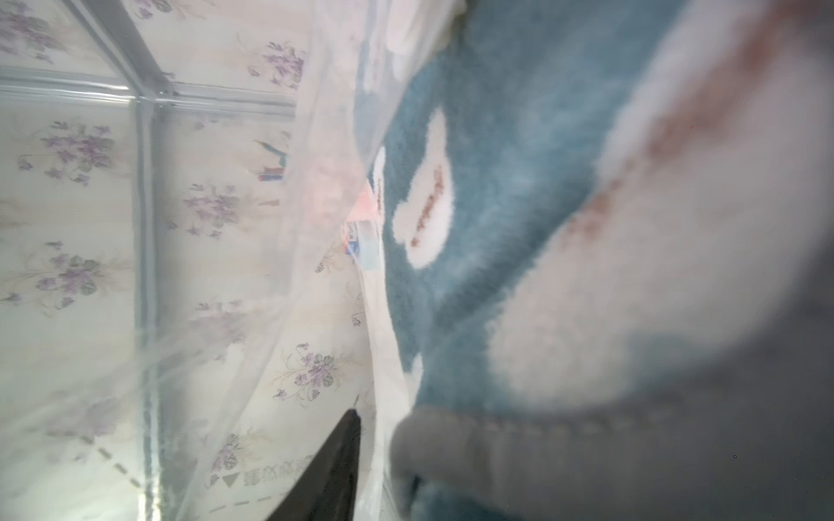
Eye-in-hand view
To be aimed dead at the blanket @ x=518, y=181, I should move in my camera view up.
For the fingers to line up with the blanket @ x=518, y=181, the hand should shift 23 mm right.
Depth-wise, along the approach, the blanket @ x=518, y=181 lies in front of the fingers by 7 mm.
